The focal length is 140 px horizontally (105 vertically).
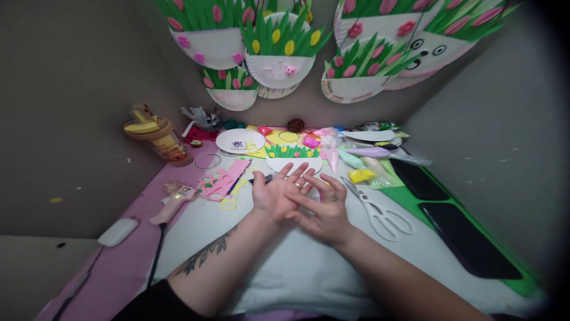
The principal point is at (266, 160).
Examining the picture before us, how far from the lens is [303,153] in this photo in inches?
18.00

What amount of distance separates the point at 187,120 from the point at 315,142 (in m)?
0.490

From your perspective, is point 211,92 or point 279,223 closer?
point 279,223

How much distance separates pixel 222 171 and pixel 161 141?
6.81 inches

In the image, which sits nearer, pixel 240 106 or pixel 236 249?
pixel 236 249

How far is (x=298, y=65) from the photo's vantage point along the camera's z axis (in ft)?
1.168

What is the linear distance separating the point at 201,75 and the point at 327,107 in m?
0.433

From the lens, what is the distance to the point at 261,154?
0.452 meters

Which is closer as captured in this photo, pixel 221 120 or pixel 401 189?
pixel 401 189

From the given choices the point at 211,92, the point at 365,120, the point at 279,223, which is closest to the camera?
the point at 279,223

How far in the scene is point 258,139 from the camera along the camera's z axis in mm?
513

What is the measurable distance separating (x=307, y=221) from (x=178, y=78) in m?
0.675

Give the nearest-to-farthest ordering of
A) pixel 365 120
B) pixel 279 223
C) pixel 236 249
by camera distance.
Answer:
pixel 236 249 → pixel 279 223 → pixel 365 120

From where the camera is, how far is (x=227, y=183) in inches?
14.47

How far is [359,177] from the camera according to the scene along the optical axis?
37.0cm

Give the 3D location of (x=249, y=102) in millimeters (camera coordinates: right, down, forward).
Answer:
(-56, -254, 460)

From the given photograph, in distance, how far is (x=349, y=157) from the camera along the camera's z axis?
0.435 meters

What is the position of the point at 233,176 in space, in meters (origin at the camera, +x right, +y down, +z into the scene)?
(-0.093, 0.058, 0.386)

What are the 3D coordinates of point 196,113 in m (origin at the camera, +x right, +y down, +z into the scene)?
(-0.234, -0.208, 0.468)

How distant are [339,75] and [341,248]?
50.5 cm

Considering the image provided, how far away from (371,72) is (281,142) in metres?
0.329

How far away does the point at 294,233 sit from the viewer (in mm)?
284

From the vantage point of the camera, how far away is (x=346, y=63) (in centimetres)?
33.8
